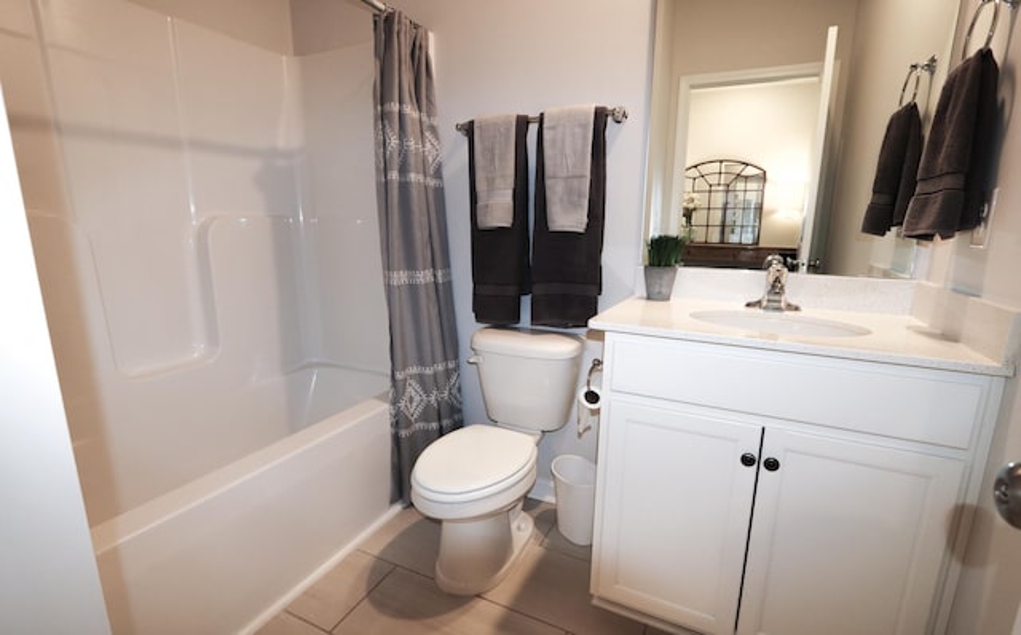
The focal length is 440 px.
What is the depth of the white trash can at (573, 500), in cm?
165.6
